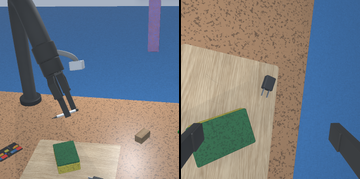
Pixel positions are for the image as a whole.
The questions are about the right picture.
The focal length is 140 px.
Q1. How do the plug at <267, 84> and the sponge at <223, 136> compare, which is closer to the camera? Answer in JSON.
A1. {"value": "sponge"}

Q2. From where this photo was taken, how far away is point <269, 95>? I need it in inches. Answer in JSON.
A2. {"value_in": 12.7}

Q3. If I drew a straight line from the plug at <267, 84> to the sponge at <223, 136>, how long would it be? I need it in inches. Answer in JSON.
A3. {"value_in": 5.3}

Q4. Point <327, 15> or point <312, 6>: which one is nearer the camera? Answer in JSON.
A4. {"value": "point <312, 6>"}

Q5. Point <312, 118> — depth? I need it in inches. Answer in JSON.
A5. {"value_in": 46.0}

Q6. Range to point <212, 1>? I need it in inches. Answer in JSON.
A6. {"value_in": 11.5}

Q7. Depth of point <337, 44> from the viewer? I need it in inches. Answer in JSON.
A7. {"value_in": 53.4}

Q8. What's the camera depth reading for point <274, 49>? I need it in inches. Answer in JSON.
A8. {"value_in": 13.4}

